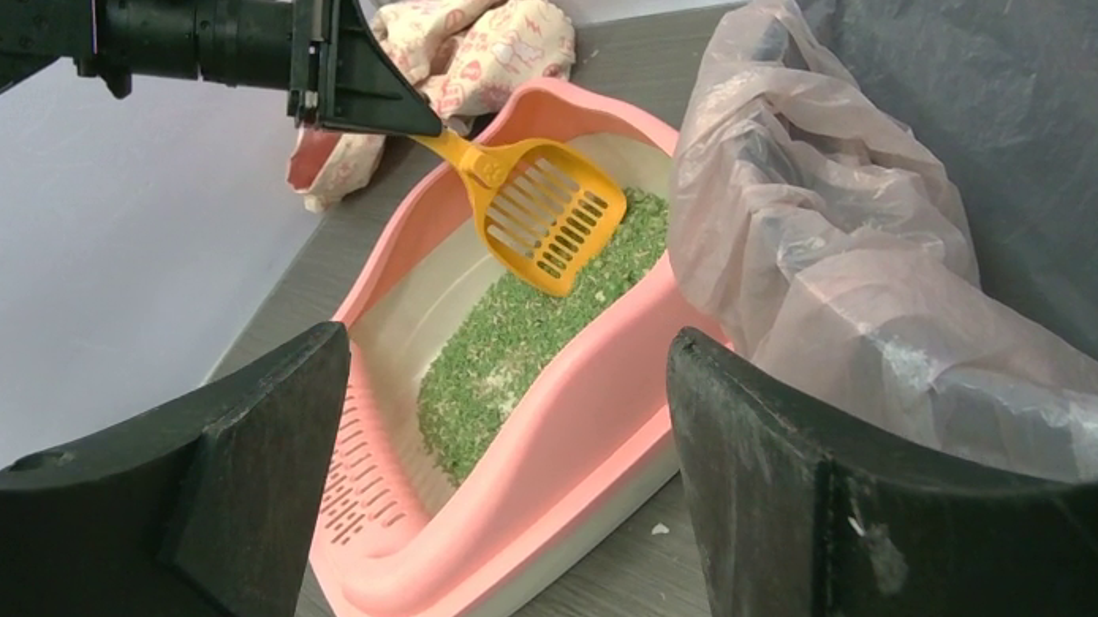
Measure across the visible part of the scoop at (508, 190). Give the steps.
Real span ~ 8.5 cm
Edges: (477, 230), (548, 141)
Apparent span = sqrt((548 - 477)**2 + (230 - 141)**2) = 114 px
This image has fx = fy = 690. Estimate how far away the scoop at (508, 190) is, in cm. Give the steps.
Distance from the camera = focal length * real span / apparent span = 690 * 8.5 / 114 = 51.4 cm
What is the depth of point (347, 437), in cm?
47.8
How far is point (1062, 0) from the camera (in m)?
0.223
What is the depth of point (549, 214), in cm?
54.1
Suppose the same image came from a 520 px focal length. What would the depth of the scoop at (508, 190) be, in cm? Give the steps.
Distance from the camera = focal length * real span / apparent span = 520 * 8.5 / 114 = 38.8 cm
